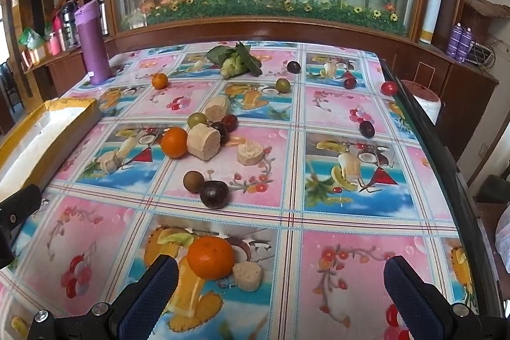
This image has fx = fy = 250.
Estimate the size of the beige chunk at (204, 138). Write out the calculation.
Actual size ≈ 3.5 cm
Edge pixels: (196, 156), (210, 127)
Apparent size = sqrt((210 - 196)^2 + (156 - 127)^2) = 32 px
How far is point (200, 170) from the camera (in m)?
0.257
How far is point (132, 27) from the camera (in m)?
1.063
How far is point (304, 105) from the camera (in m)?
0.363
